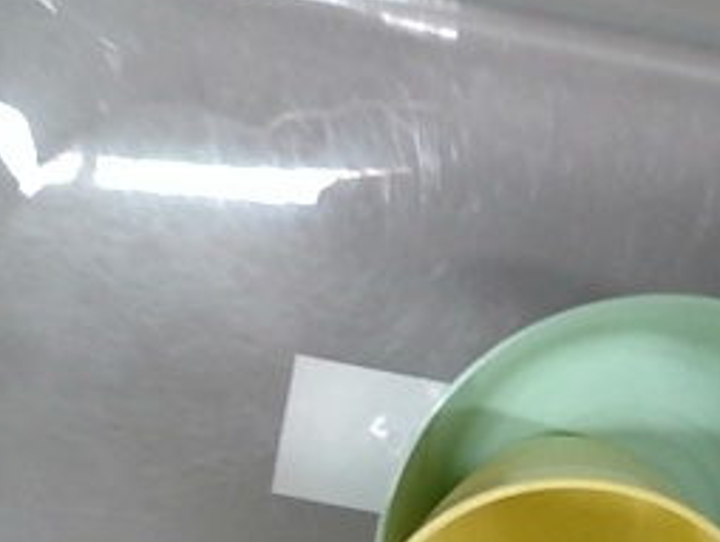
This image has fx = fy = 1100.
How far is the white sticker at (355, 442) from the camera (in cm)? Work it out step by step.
True span: about 3.5 cm
Endpoints: (343, 507), (369, 371)
Apparent span = sqrt((369 - 343)^2 + (507 - 371)^2) = 138 px
Distance = focal length * true span / apparent span = 1100 * 3.5 / 138 = 27.9 cm
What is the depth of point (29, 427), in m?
0.28
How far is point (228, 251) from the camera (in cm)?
27.1
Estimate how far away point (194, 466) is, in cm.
27.5
